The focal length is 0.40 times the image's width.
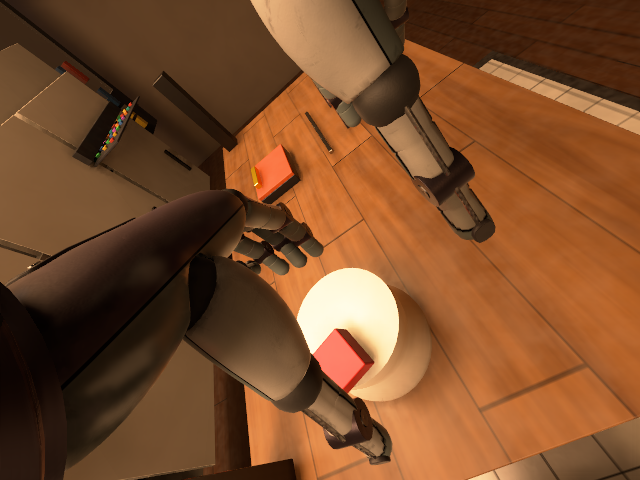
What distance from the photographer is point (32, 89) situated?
46.76 inches

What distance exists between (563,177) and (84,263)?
0.512 metres

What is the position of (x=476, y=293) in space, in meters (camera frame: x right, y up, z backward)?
(0.215, -0.073, -0.371)

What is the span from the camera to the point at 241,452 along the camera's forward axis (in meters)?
1.396

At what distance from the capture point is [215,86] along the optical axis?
3145 millimetres

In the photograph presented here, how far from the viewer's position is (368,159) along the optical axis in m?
0.616

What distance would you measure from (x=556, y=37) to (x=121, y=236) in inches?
88.41

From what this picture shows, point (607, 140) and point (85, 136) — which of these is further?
point (85, 136)

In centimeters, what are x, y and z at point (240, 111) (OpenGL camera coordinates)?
(-100.4, 162.3, -340.9)

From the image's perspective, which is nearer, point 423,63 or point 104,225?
point 423,63

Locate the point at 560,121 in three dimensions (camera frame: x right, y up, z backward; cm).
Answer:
(36.9, 18.2, -41.4)

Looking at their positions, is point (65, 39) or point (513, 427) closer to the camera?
point (513, 427)

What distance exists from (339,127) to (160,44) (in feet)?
10.232

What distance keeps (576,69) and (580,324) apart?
5.586 feet

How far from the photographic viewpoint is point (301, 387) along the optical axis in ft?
0.316

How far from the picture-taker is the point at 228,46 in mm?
2922

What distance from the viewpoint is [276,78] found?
3.266 metres

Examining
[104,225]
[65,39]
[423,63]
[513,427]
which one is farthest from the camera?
[65,39]

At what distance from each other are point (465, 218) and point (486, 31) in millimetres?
2430

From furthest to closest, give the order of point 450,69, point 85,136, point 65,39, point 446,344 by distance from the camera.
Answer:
point 65,39, point 85,136, point 450,69, point 446,344

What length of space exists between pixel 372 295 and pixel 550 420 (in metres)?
0.217

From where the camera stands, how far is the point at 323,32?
0.246 ft

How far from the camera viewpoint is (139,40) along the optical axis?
269.0 centimetres
